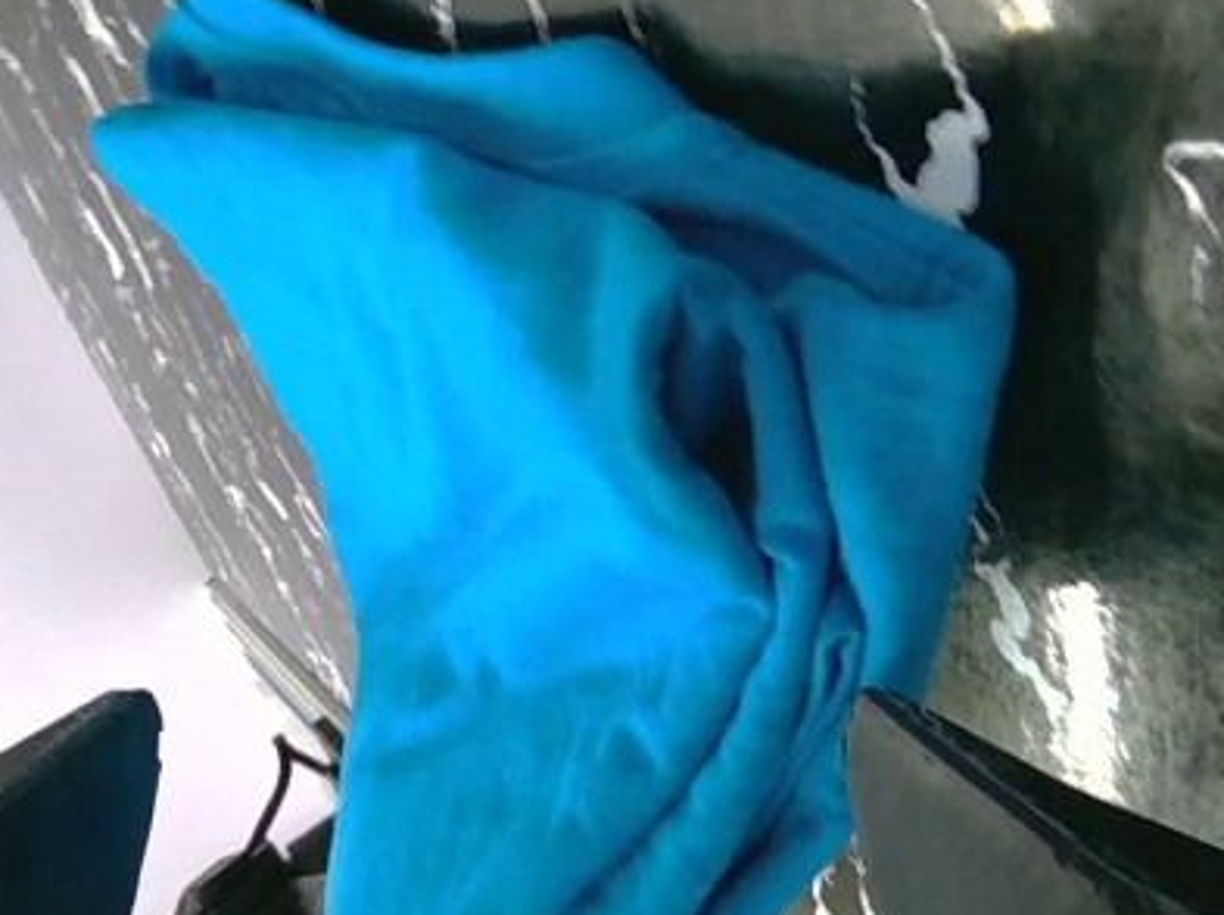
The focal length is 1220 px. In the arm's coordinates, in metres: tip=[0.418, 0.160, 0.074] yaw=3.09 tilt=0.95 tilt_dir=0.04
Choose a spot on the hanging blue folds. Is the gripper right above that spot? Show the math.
Hanging blue folds: at (565, 595)
Going straight down, the gripper lands at: (668, 594)
Offset right in the picture ≈ -0.016 m
Offset up in the picture ≈ -0.015 m
Picture right, in the arm's axes = (cos(yaw), sin(yaw)) = (cos(3.09), sin(3.09)) = (-0.999, 0.052)
Picture up, in the arm's axes = (-sin(yaw), cos(yaw)) = (-0.052, -0.999)
Move = offset right × picture right + offset up × picture up = -0.016 × (-0.999, 0.052) + (-0.015) × (-0.052, -0.999) = (0.017, 0.014) m
Target = tip + move = (0.418, 0.160) + (0.017, 0.014) = (0.435, 0.174) m
Length of the move = √(0.017² + 0.014²) = 0.022 m
Lined up (within 0.02 m)? 0.022 ≥ 0.02, so no
